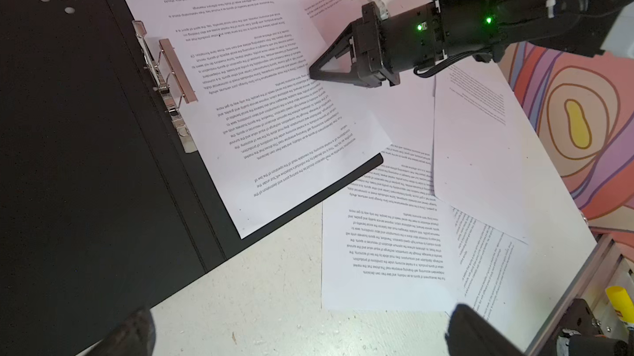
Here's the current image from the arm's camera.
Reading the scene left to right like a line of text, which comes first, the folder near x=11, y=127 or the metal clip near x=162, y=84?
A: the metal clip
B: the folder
B
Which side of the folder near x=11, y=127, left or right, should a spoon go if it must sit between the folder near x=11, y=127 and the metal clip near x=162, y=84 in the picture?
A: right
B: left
A
